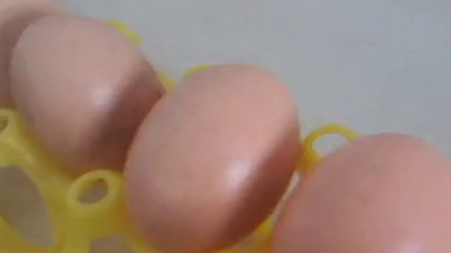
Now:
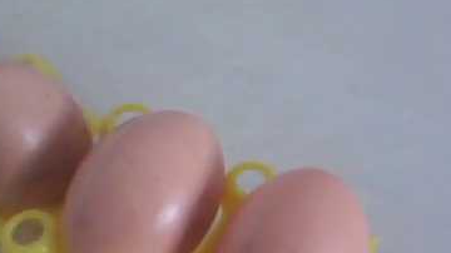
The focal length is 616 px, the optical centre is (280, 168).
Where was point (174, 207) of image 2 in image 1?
[237, 169]
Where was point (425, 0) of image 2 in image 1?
out of view
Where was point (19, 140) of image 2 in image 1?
[83, 97]
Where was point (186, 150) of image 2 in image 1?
[254, 104]
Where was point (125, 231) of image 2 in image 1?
[183, 191]
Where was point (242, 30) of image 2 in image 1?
out of view
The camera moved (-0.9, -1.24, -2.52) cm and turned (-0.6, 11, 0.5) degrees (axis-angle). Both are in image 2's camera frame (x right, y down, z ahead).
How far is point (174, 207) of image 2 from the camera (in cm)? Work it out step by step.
In image 1: (237, 169)
Lens distortion: small
With the camera's turn undone = (237, 169) rotated by (0.6, -11, -0.5) degrees = (115, 163)
Parallax in x = 115 - 174 = -59 px
Pixels from centre = 115 - 280 = -165 px
Depth = (focal length * move right - pixels from centre * move ahead) / parallax = (616 * (-0.9) - (-165) * (-2.52)) / (-59) = (-554.4 - 415.8) / (-59) = -970.2 / (-59) = 16.4 cm
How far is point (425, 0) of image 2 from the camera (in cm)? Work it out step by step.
In image 1: out of view, so can't triangulate
Estimated depth ≈ 31.4 cm
